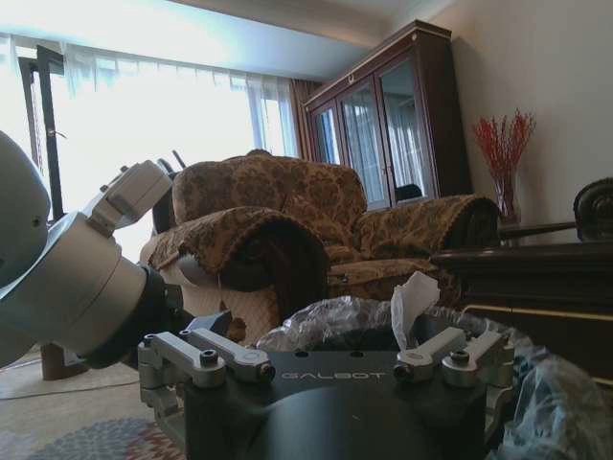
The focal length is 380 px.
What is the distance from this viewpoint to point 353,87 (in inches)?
132.00

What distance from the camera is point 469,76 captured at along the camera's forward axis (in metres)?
2.838

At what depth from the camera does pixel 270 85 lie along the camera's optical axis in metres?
3.880

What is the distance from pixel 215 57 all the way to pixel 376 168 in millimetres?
1758

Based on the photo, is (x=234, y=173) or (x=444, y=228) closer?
(x=444, y=228)

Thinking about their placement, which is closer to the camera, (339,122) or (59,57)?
(59,57)

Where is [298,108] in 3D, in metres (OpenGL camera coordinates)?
(-0.034, 1.335, -4.031)

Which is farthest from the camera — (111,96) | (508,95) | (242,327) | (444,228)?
(111,96)

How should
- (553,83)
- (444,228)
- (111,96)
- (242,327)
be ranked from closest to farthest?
(242,327)
(444,228)
(553,83)
(111,96)

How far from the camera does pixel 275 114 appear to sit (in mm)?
3884

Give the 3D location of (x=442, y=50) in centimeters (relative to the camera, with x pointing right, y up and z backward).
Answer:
(109.0, 140.6, -286.3)

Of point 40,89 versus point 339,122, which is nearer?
point 40,89

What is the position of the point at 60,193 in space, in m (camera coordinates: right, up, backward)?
(-1.784, 0.294, -2.757)

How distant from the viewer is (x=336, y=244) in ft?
5.290

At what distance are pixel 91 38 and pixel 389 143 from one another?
2.466 metres

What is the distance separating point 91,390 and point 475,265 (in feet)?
5.701

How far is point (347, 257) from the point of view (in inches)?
58.87

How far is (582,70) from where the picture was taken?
222.8cm

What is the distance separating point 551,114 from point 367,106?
1394 millimetres

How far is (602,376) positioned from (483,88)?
8.966 ft

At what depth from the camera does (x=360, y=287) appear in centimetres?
106.9

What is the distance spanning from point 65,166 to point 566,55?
11.627 ft

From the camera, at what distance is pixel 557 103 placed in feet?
7.713
